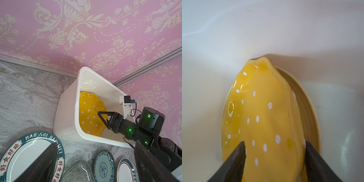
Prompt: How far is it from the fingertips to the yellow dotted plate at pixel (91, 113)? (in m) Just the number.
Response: 0.381

